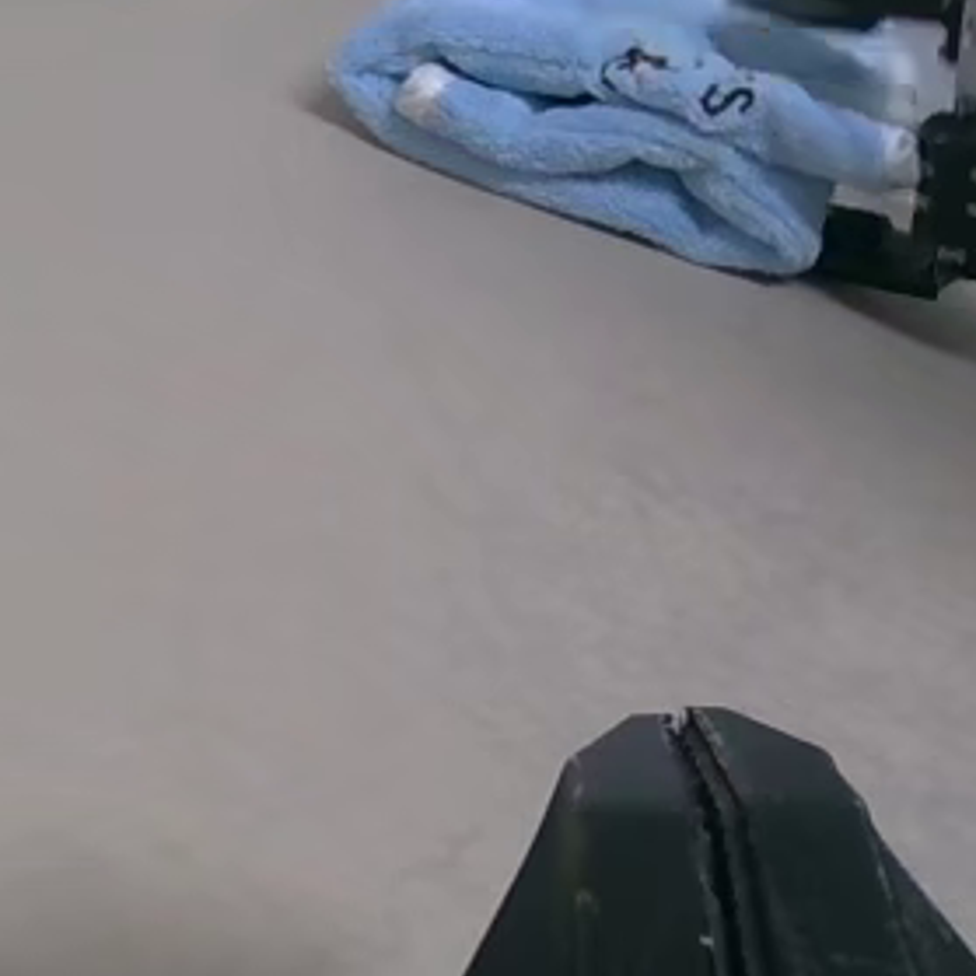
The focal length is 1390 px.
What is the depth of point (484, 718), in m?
0.21
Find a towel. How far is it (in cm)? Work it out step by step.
Location: (550, 68)
Edge pixels: (394, 0), (911, 184)
Size in the image = √((911 − 394)² + (184 − 0)²) = 549 px
Actual size ≈ 15.8 cm
Depth = focal length × actual size ÷ size in the image = 1390 × 15.8 ÷ 549 = 40.0 cm
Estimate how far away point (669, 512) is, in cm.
28.5
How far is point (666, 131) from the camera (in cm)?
38.9
